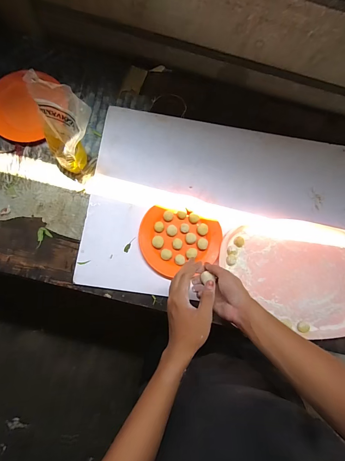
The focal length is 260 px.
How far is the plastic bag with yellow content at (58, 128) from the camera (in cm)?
62.5
